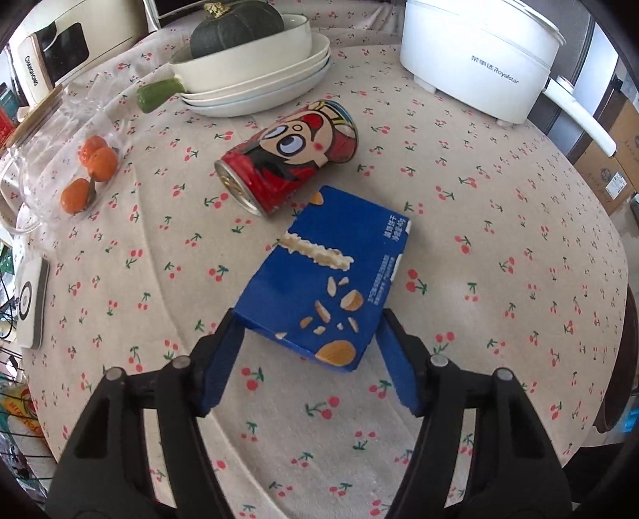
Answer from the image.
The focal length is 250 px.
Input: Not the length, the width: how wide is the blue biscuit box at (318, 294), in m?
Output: roughly 0.057 m
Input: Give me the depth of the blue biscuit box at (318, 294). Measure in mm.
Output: roughly 106 mm
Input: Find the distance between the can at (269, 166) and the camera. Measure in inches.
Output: roughly 4.8 in
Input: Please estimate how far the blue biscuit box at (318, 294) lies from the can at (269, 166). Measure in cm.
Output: roughly 6.9 cm
